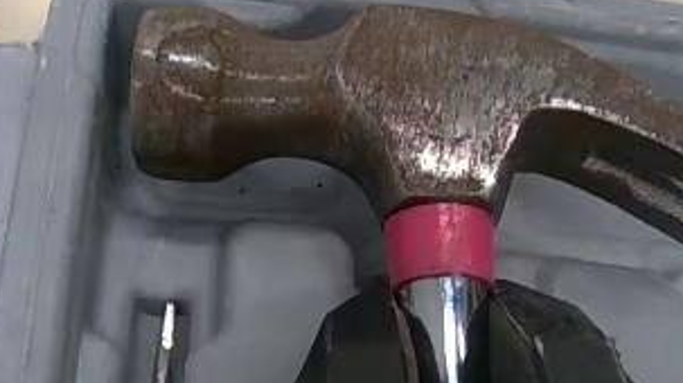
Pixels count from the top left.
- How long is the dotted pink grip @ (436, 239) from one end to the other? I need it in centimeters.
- 1.2 cm.
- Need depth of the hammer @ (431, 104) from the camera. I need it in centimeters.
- 10.2 cm.
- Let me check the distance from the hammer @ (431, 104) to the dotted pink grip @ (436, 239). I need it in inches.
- 0.6 in.
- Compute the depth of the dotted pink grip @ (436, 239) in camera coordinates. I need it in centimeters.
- 9.8 cm.
